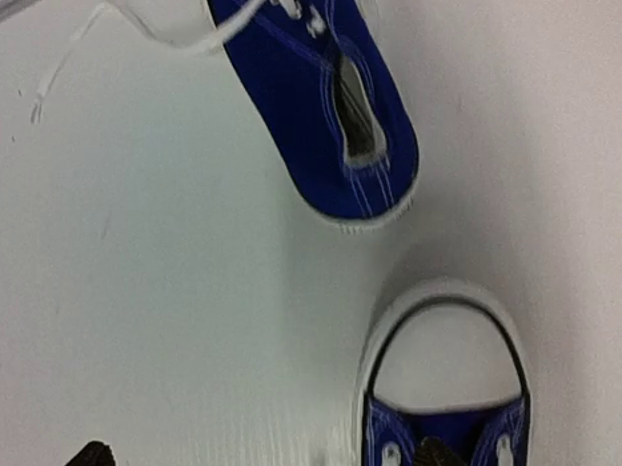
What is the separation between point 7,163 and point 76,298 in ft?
0.458

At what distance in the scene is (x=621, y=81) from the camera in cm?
22.2

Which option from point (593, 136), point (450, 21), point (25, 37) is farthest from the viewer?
point (25, 37)

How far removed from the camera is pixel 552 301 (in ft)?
0.712

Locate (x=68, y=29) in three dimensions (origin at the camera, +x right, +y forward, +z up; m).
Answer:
(-0.198, 0.319, 0.171)

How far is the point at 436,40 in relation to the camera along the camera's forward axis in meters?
0.250

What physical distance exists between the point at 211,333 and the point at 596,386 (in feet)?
0.713

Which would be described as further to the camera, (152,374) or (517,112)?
(152,374)

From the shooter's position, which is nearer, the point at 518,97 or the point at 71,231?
the point at 518,97

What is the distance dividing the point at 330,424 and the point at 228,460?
0.065 m

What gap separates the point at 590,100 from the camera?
22.5 centimetres

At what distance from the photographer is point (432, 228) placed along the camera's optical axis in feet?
0.776

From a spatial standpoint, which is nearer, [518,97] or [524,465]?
[524,465]

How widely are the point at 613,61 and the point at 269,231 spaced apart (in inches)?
9.16

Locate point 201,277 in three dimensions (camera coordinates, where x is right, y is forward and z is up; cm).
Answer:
(-6.3, 26.0, -2.6)

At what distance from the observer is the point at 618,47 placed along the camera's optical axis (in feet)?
0.735

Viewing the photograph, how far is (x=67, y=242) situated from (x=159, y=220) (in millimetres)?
77

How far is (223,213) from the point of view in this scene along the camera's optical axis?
26.3cm

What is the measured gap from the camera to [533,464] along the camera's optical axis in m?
0.206

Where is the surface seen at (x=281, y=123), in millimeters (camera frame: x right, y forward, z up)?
(-14, 225, 55)

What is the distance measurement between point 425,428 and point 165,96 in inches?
9.79

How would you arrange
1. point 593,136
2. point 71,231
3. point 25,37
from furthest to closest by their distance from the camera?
point 25,37 → point 71,231 → point 593,136

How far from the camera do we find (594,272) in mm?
214
